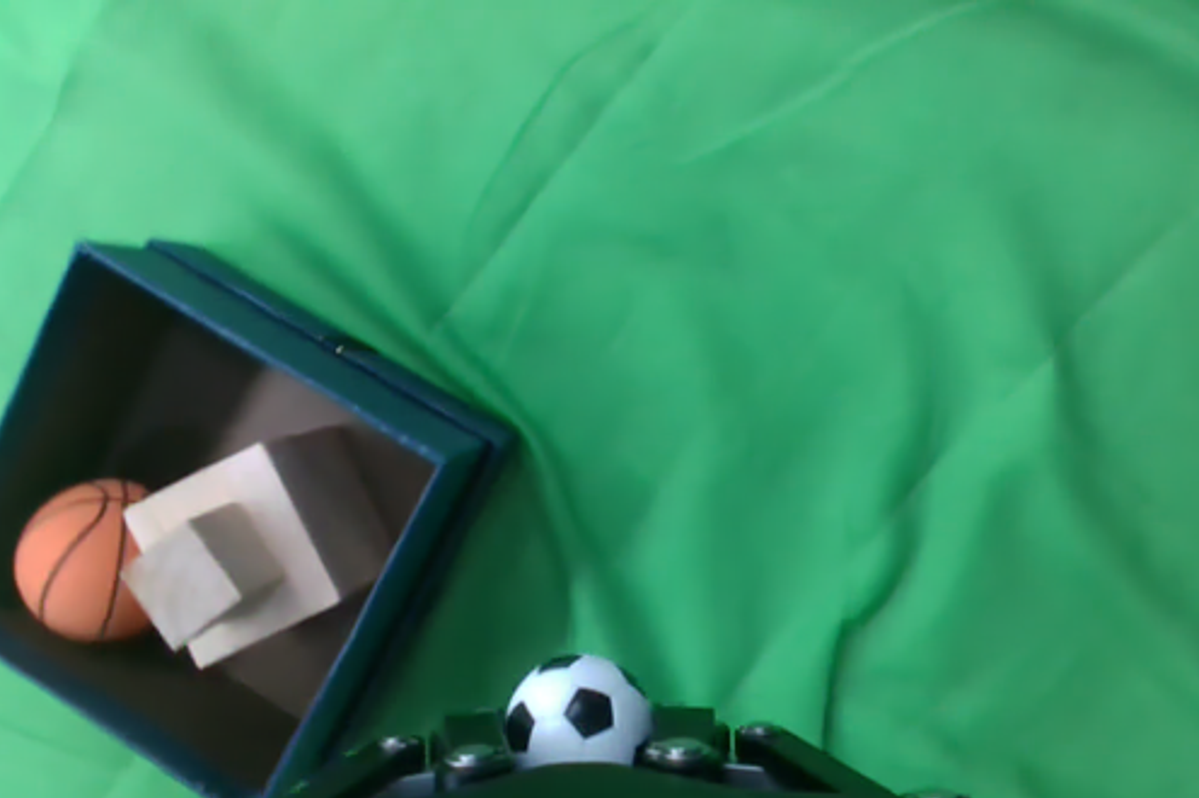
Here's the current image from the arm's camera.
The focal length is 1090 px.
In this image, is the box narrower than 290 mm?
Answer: Yes
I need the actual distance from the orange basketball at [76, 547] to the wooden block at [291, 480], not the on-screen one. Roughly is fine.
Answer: Around 84 mm
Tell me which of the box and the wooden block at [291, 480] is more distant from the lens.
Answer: The box
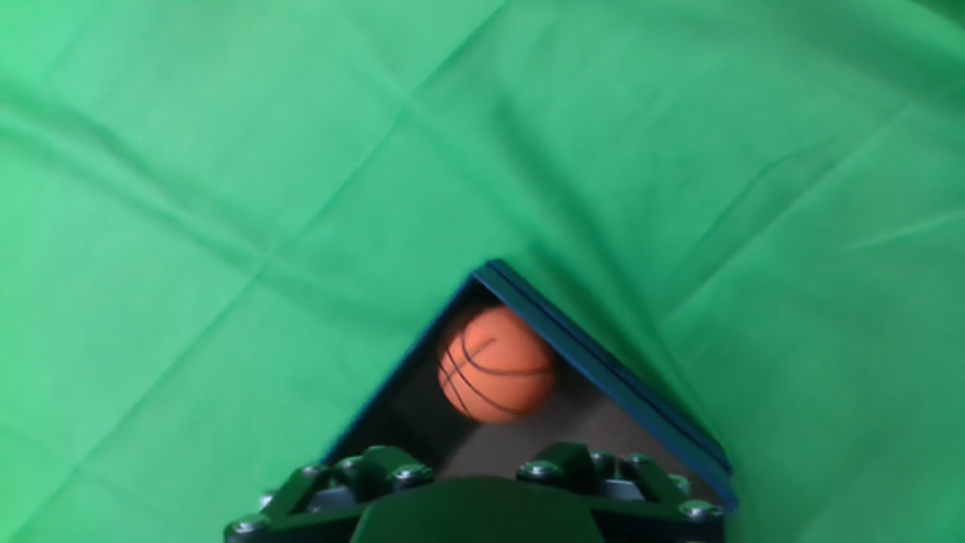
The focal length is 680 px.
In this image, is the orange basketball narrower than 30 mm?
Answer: No
